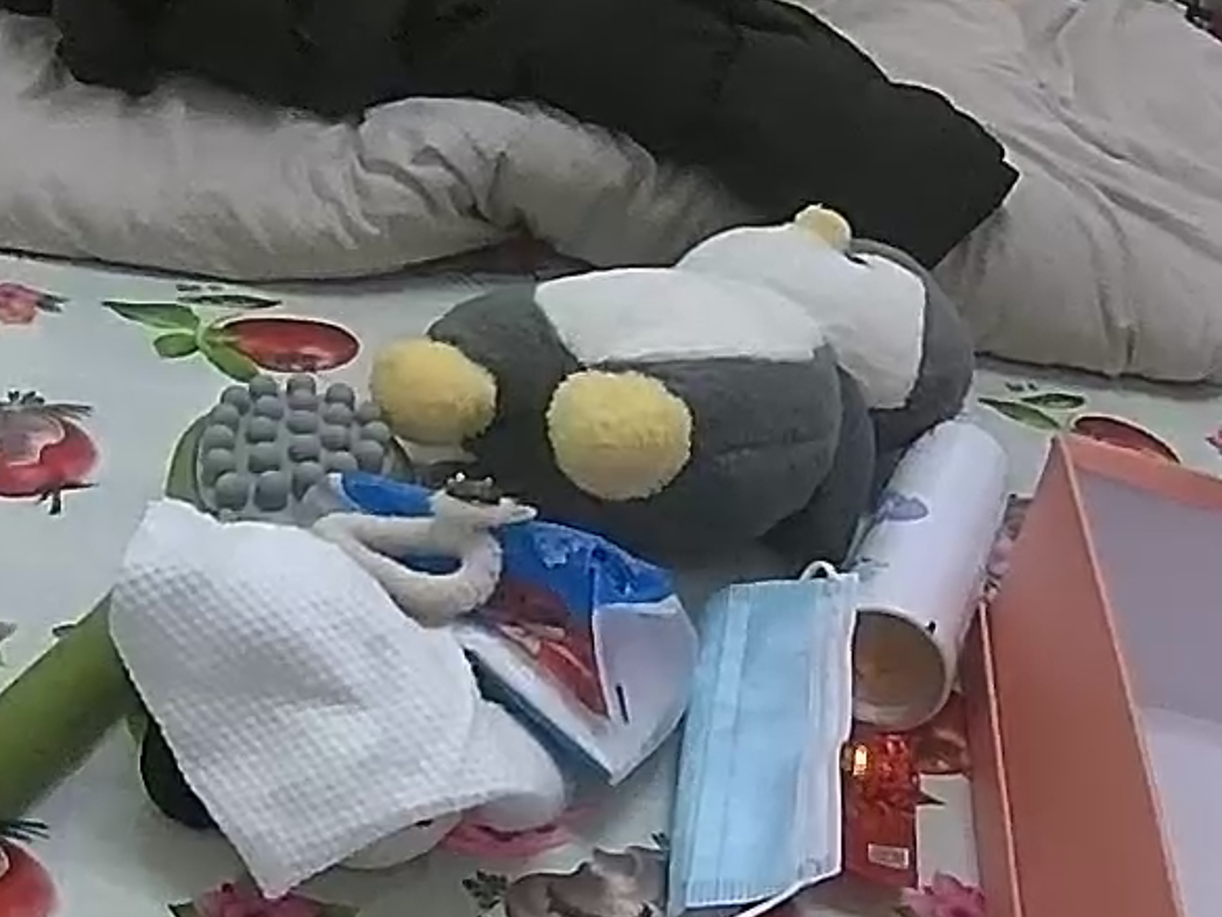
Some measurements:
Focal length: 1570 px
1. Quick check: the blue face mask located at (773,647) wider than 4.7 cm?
Yep.
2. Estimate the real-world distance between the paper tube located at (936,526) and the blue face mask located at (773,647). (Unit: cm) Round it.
12 cm.
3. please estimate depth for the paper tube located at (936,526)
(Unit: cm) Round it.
67 cm.
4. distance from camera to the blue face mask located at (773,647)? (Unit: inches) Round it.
24 in.
